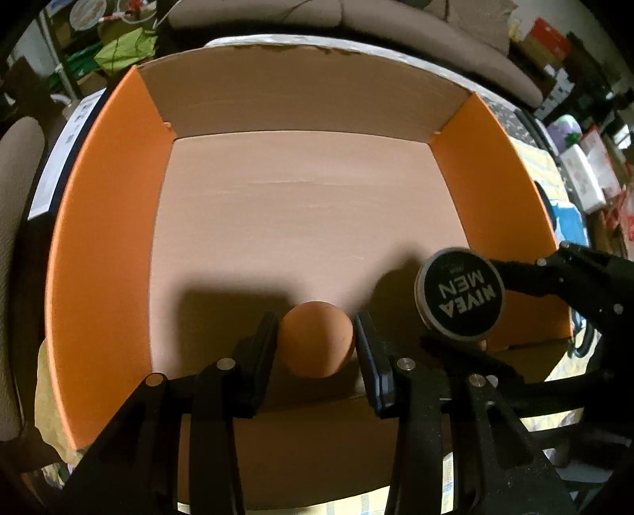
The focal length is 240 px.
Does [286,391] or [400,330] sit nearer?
[286,391]

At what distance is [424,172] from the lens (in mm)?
224

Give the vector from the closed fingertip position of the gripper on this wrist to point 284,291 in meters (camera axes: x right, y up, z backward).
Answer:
(-0.021, 0.010, -0.034)

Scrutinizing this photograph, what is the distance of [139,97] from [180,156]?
0.07 metres

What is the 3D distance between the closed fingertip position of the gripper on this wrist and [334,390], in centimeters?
6.3

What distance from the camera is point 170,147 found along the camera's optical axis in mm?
176

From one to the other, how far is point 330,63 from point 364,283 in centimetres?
17.1

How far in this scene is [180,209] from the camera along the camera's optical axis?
168mm

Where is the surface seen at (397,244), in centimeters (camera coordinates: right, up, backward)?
(6.7, 0.9, -19.1)

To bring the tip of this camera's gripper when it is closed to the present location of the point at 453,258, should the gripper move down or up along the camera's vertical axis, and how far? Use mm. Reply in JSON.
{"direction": "up", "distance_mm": 33}

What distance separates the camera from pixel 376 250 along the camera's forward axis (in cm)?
18.6

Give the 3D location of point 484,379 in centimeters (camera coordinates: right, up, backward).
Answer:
(6.0, -4.4, -6.2)

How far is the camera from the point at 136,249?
132mm

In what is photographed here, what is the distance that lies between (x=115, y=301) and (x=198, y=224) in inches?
3.38

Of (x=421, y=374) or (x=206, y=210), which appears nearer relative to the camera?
(x=421, y=374)

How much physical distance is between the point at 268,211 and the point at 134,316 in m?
0.12

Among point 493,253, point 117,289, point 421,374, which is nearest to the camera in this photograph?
point 421,374

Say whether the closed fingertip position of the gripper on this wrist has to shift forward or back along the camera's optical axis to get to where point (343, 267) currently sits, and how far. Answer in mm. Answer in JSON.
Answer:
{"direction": "forward", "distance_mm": 47}

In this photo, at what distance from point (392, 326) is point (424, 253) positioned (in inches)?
2.72

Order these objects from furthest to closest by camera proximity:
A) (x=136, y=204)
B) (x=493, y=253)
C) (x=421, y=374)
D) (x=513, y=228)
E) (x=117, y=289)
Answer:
(x=493, y=253) → (x=513, y=228) → (x=136, y=204) → (x=117, y=289) → (x=421, y=374)

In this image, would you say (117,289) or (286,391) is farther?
(286,391)

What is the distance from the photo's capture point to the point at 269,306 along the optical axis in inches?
6.30

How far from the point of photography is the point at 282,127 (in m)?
0.20

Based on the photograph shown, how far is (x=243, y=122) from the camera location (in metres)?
0.19

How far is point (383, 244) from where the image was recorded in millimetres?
189

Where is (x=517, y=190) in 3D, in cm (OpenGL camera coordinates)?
(16.5, 5.3, -14.4)

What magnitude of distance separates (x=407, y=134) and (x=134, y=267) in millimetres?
274
